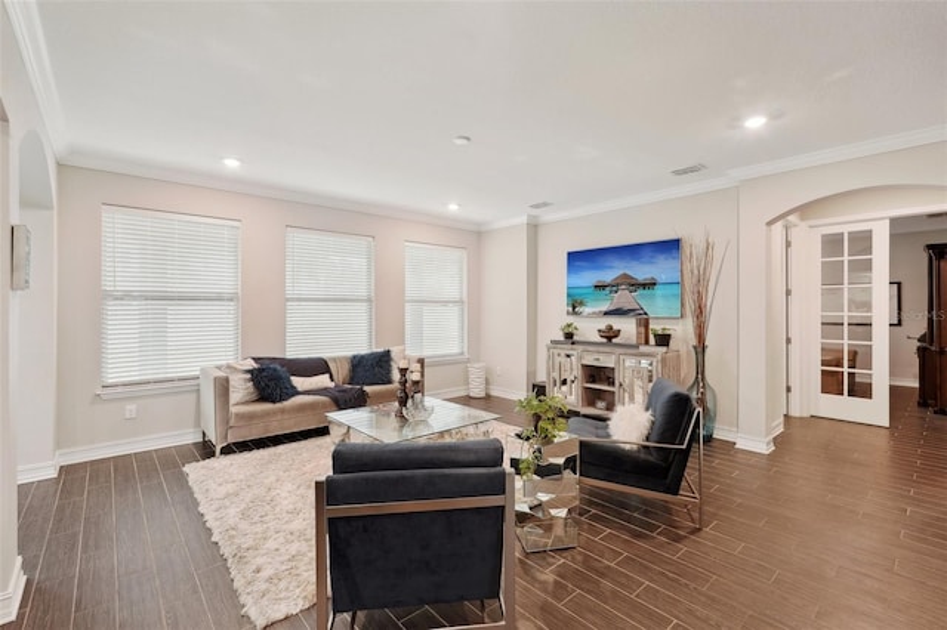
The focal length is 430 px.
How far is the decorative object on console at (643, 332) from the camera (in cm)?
519.9
